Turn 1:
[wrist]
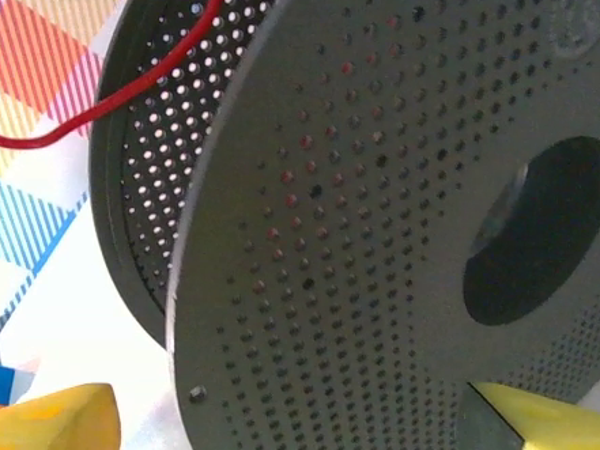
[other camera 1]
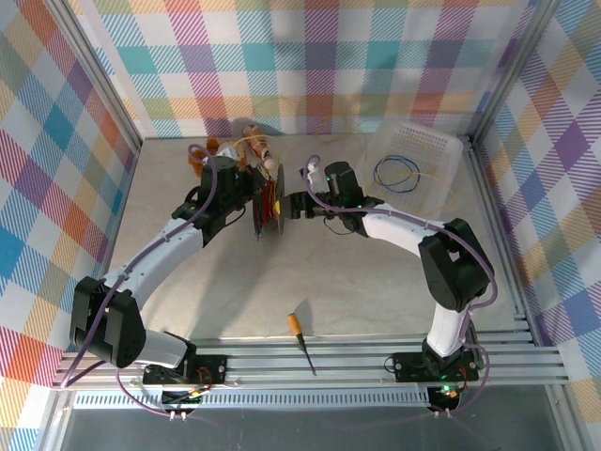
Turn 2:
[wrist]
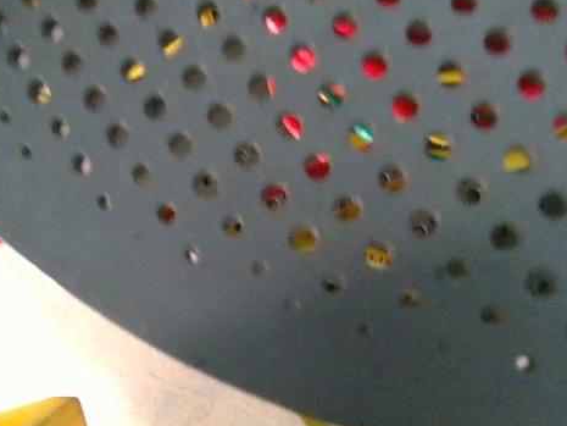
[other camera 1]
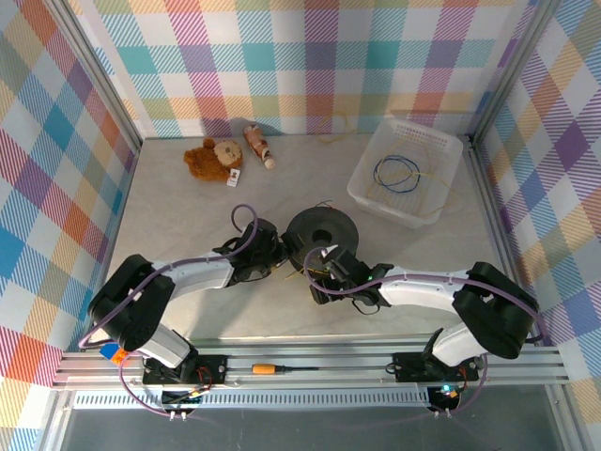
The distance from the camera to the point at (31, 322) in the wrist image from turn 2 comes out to 115 mm.
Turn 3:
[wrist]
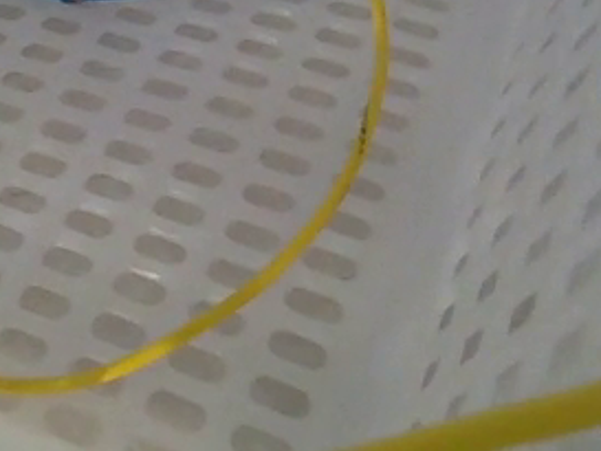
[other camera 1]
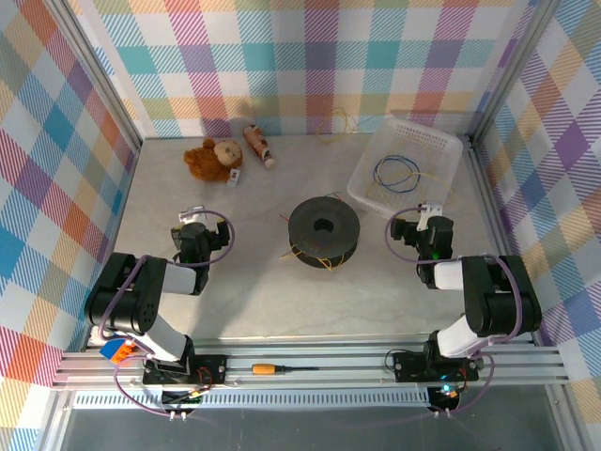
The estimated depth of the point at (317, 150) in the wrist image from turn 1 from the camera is 95 mm.
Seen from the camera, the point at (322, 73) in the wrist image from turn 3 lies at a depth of 194 mm.
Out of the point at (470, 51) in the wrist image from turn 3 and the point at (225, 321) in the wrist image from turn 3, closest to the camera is the point at (225, 321) in the wrist image from turn 3.
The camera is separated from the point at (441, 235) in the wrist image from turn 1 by 122 mm.
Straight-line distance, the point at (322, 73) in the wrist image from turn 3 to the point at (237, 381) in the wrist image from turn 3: 73 mm.
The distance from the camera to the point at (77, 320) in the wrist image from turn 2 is 113 mm.
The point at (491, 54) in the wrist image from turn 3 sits 201 mm from the camera.
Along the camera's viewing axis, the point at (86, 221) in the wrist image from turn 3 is 171 mm out.
